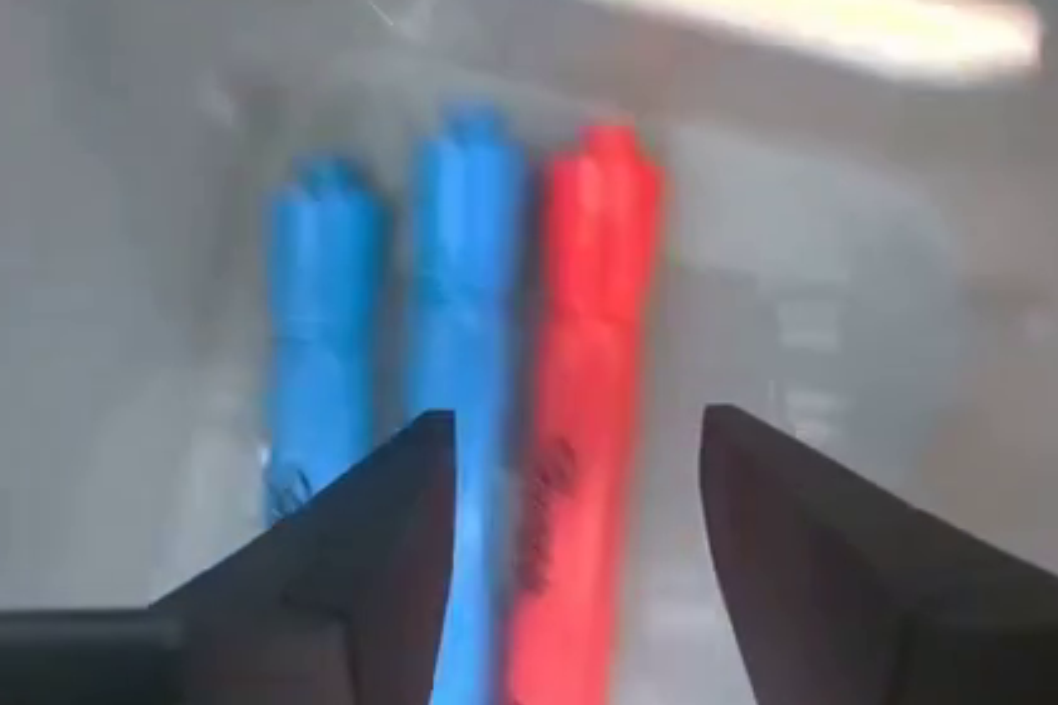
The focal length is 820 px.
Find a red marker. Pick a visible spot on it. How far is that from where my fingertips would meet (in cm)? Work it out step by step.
Where the fingertips would meet: pixel (585, 442), depth ≈ 10.9 cm
Red marker: pixel (585, 321), depth ≈ 12.3 cm
Forward = object depth − fingertip depth = 12.3 − 10.9 = 1.4 cm
Right of the fingertips ≈ 0.1 cm
Down from the fingertips ≈ -1.6 cm
Straight-line distance = √(forward² + right² + down²) = √(1.4² + 0.1² + (-1.6)²) = 2.1 cm
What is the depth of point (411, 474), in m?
0.081
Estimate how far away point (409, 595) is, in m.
0.071
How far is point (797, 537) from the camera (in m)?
0.079
